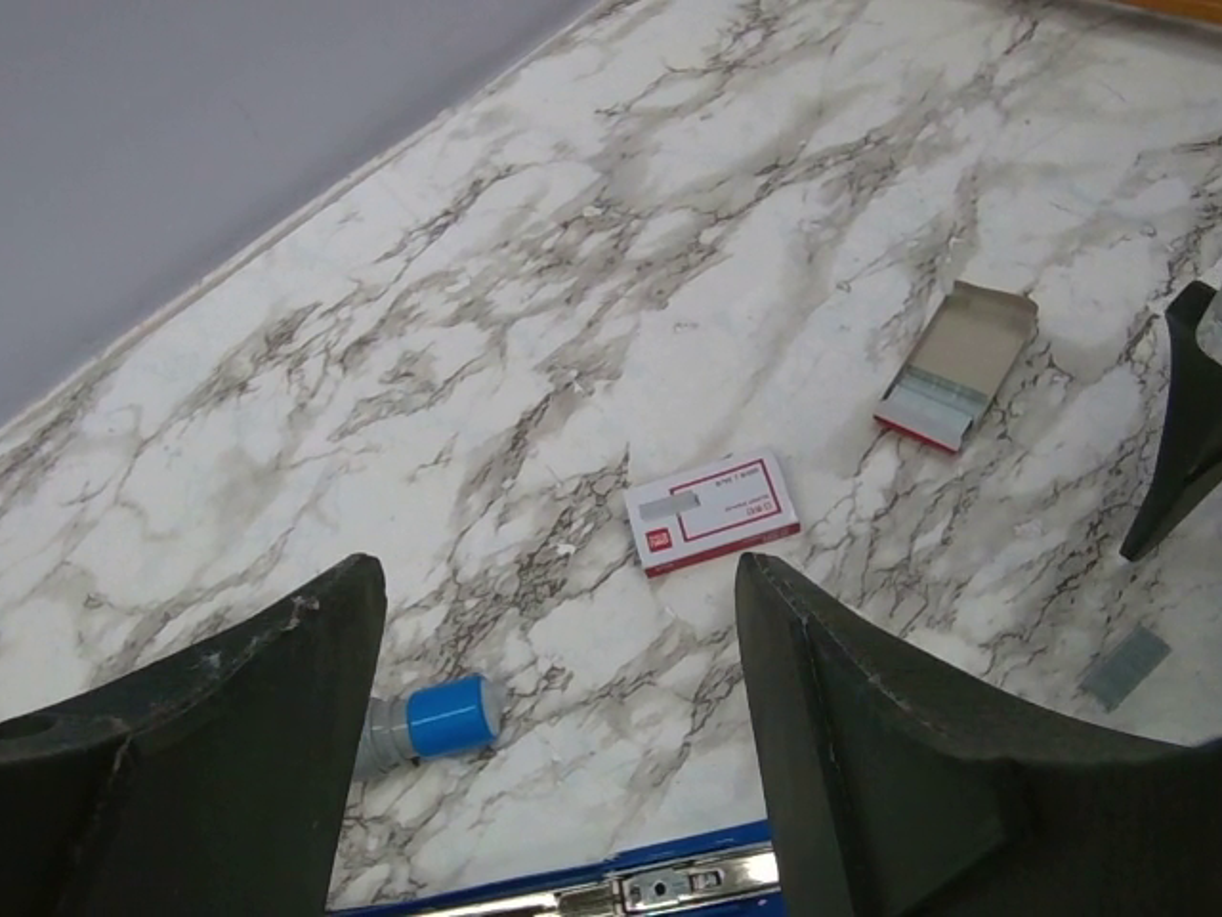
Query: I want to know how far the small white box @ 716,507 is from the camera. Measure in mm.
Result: Close to 353 mm.
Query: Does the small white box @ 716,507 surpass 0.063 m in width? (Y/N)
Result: N
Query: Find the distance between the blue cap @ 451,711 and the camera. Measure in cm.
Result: Close to 32.4 cm.
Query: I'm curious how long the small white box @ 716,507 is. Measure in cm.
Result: It's 6.7 cm long.
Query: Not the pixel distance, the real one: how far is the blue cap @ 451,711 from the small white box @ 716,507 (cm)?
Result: Roughly 13.7 cm in a straight line.
